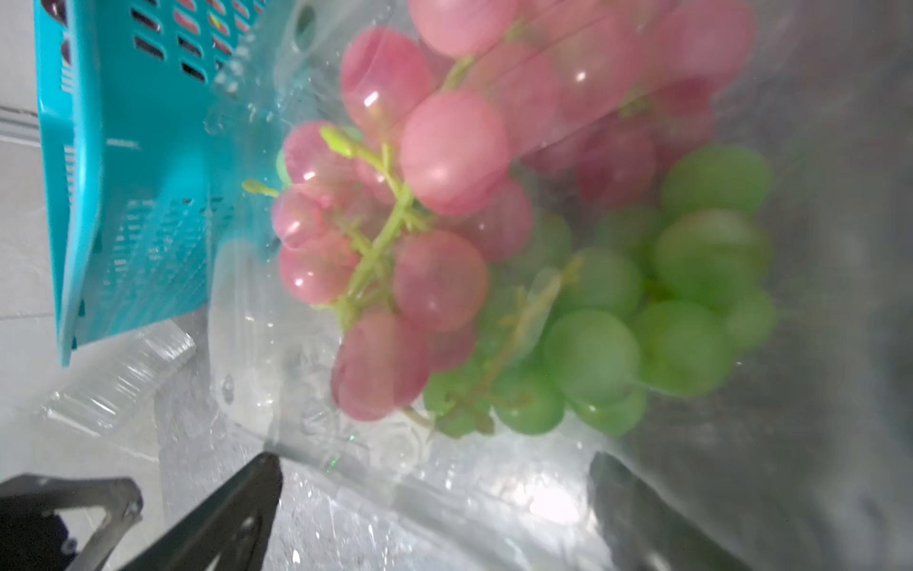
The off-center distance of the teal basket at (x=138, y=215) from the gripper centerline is 13.1 cm to the left.
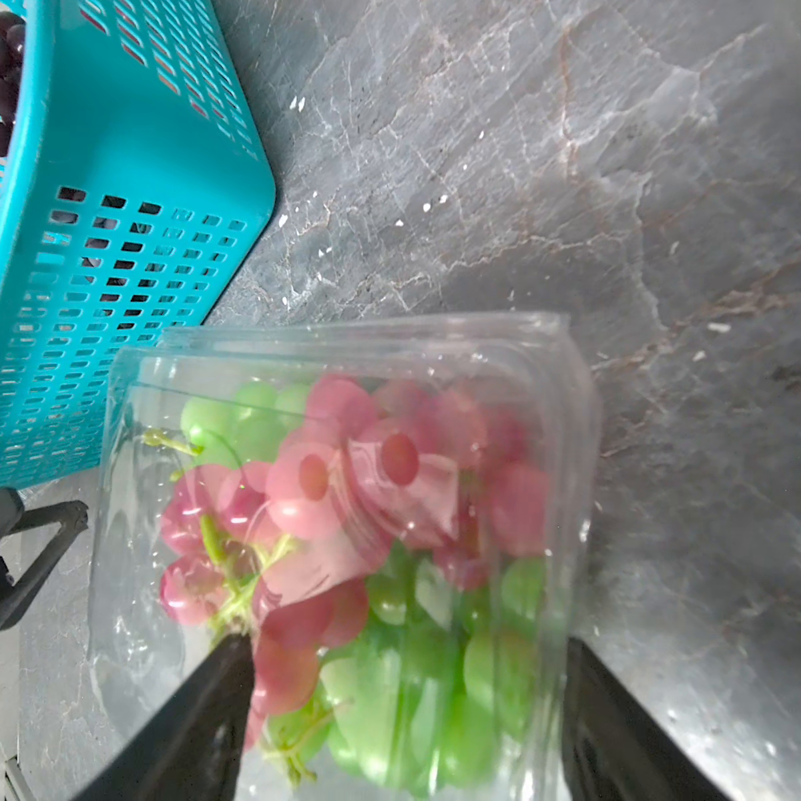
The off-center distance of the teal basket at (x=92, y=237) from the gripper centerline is 12.6 cm to the left.
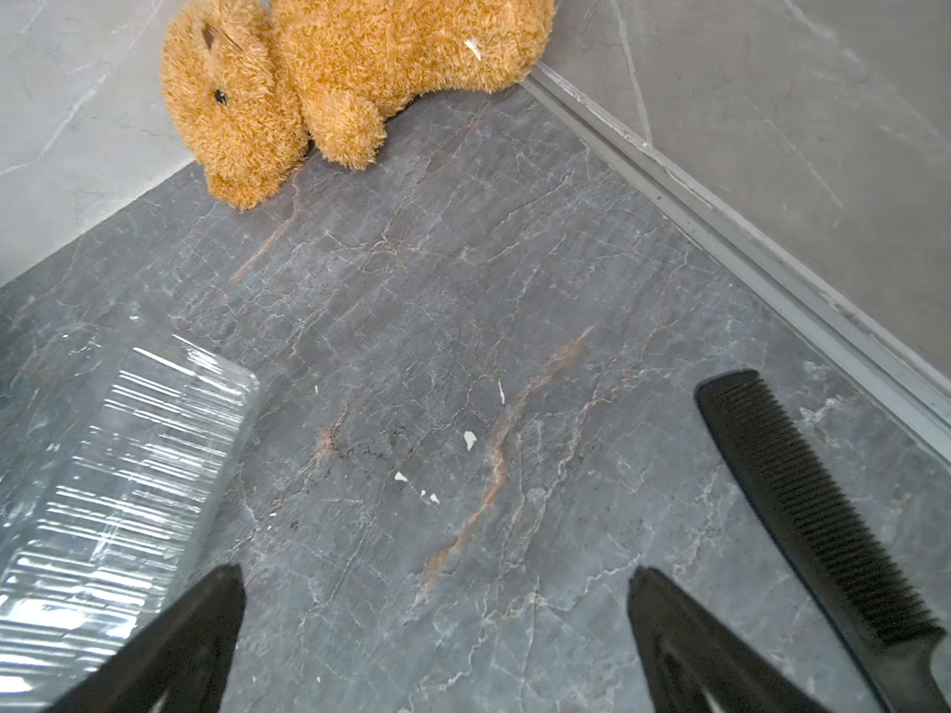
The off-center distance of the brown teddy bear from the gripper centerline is 10.1 cm to the left.
